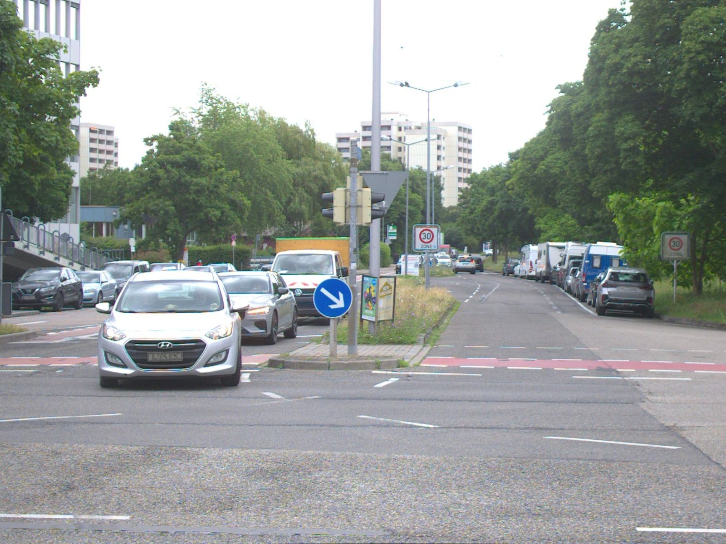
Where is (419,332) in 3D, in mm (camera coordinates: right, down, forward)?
(1122, 1207, 30924)

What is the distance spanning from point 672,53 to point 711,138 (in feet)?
13.3

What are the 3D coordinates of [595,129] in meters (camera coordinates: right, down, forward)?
(7.18, -4.36, 47.86)

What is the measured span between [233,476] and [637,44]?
3674 centimetres

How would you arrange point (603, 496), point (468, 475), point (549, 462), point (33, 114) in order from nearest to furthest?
point (603, 496) < point (468, 475) < point (549, 462) < point (33, 114)

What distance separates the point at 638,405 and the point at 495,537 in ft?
28.6

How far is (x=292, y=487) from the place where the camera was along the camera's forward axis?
1011cm

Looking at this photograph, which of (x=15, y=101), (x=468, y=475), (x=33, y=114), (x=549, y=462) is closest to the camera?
(x=468, y=475)

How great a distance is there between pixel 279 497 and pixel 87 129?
2491cm

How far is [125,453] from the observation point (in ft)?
39.3

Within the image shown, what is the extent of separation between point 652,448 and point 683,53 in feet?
109

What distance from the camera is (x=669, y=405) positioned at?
16714mm

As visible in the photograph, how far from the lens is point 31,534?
27.4 feet

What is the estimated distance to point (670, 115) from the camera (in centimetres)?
5209

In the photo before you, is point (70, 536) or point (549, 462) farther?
point (549, 462)

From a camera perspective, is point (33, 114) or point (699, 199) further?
point (699, 199)

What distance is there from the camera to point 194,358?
19471mm

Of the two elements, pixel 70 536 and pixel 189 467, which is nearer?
pixel 70 536

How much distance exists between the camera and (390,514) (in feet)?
29.3

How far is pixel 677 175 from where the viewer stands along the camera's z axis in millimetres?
53003

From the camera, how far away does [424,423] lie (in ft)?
48.3

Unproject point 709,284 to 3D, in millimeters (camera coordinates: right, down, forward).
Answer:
(12725, 475, 56971)

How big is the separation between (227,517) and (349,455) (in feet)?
9.76
